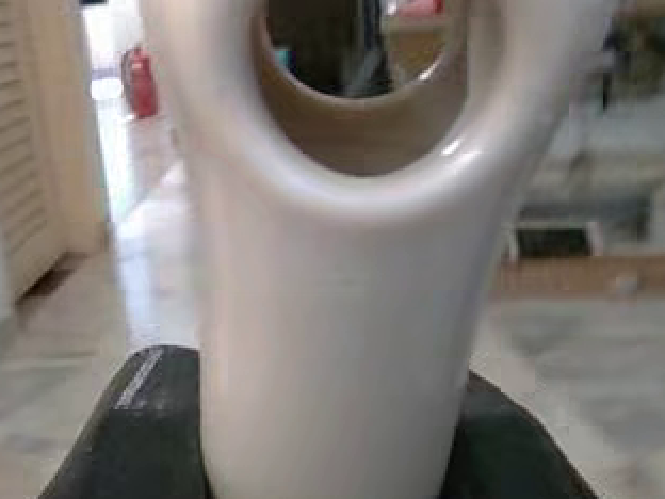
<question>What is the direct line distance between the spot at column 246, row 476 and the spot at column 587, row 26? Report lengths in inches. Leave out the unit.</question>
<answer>1.8</answer>
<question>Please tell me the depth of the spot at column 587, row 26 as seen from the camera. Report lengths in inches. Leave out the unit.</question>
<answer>2.9</answer>
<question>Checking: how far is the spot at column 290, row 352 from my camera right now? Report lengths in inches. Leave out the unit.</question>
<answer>2.4</answer>
